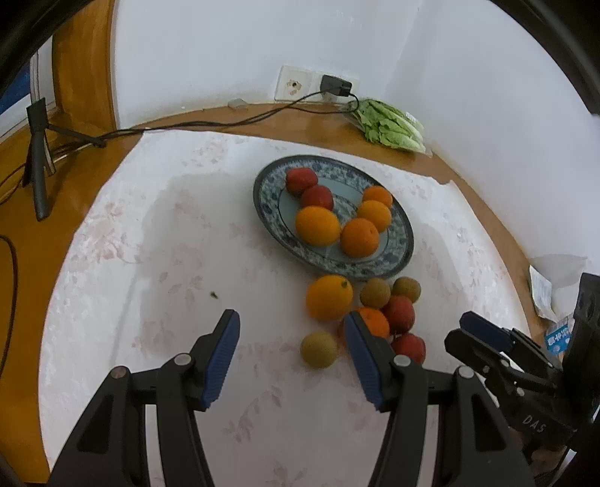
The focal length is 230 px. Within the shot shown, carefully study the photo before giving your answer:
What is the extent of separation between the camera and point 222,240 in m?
0.185

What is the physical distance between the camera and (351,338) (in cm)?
10.3

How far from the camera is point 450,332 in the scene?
12.1cm

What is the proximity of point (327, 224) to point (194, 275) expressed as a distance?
11.0cm

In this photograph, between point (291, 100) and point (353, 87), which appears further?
point (353, 87)

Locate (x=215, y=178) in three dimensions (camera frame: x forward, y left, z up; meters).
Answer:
(0.228, 0.081, 0.084)

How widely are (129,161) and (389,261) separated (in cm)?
32.1

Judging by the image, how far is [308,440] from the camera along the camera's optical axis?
0.113 m

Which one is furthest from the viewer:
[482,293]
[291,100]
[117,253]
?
[291,100]

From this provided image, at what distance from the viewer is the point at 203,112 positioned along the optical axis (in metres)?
0.340

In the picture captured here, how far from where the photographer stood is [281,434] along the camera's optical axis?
112 mm

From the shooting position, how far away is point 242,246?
18.6cm

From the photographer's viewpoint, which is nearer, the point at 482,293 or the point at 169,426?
the point at 169,426

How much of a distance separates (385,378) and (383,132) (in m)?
0.490

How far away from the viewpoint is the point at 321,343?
136 mm

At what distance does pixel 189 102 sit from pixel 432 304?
0.482 m

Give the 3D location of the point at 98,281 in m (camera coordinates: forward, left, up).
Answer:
(0.132, 0.150, -0.020)

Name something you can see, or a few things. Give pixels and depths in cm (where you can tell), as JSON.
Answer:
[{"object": "paper packet", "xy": [543, 289]}, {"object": "blue patterned plate", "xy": [407, 244], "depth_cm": 21.8}, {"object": "white floral cloth", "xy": [149, 262], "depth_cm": 15.6}]
